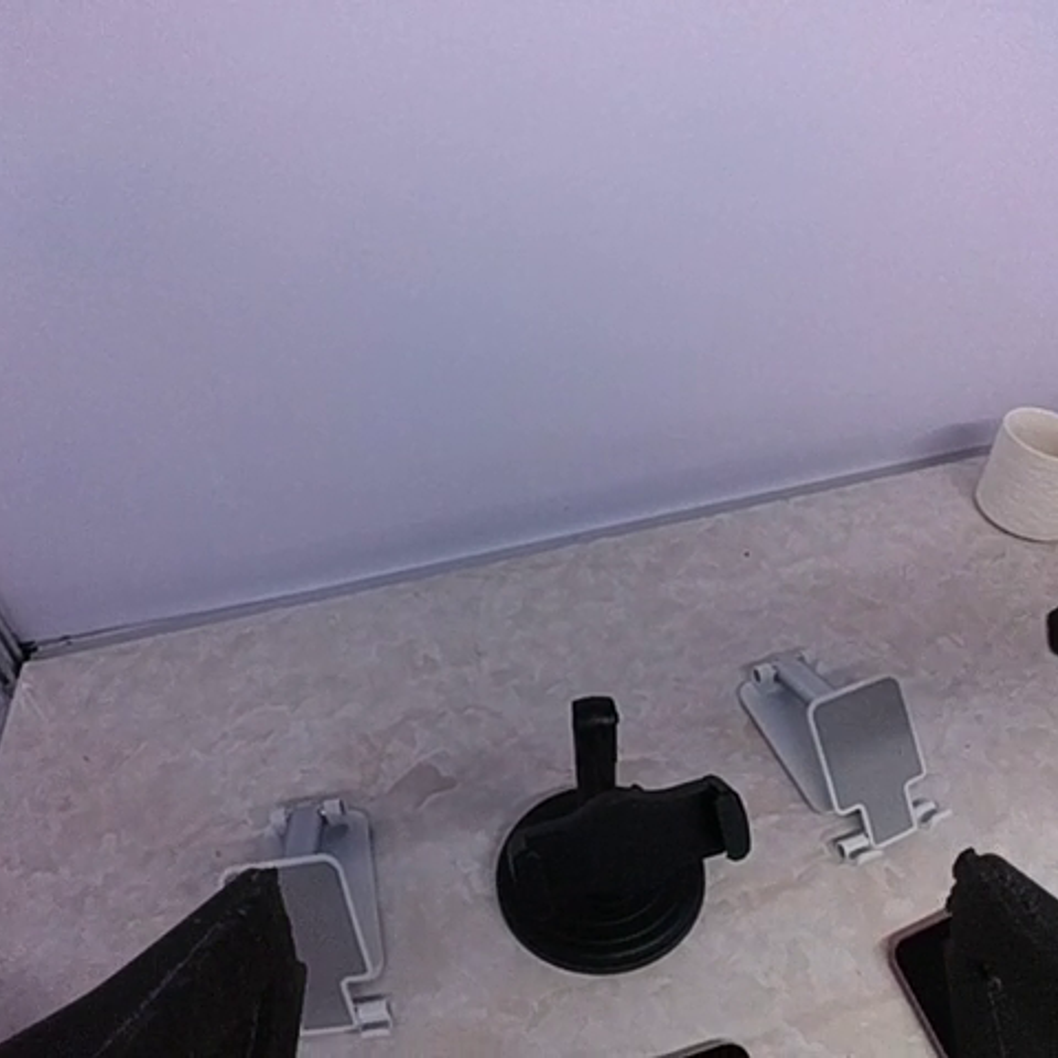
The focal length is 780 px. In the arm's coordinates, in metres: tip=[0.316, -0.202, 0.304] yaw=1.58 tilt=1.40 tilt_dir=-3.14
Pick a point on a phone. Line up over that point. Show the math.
Phone: pixel (913, 948)
Spot straight below the gripper: below the picture
Error right in the picture ≈ 0.158 m
Error up in the picture ≈ 0.104 m
Picture right, in the arm's axes = (cos(yaw), sin(yaw)) = (cos(1.58), sin(1.58)) = (-0.009, 1.000)
Picture up, in the arm's axes = (-sin(yaw), cos(yaw)) = (-1.000, -0.009)
Move = error right * picture right + error up * picture up = 0.158 * (-0.009, 1.000) + 0.104 * (-1.000, -0.009) = (-0.105, 0.157) m
New position = tip + move = (0.316, -0.202) + (-0.105, 0.157) = (0.211, -0.045) m
Distance to move = sqrt((-0.105)^2 + 0.157^2) = 0.189 m
Lined up to begin with (within 0.02 m)? 0.189 >= 0.02, so no
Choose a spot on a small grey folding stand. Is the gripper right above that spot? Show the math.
Small grey folding stand: pixel (845, 743)
Spot straight below the gripper: below the picture
Error right in the picture ≈ 0.131 m
Error up in the picture ≈ 0.213 m
Picture right, in the arm's axes = (cos(yaw), sin(yaw)) = (cos(1.58), sin(1.58)) = (-0.009, 1.000)
Picture up, in the arm's axes = (-sin(yaw), cos(yaw)) = (-1.000, -0.009)
Move = error right * picture right + error up * picture up = 0.131 * (-0.009, 1.000) + 0.213 * (-1.000, -0.009) = (-0.214, 0.129) m
New position = tip + move = (0.316, -0.202) + (-0.214, 0.129) = (0.102, -0.073) m
Distance to move = sqrt((-0.214)^2 + 0.129^2) = 0.250 m
Lined up (within 0.02 m)? 0.250 >= 0.02, so no
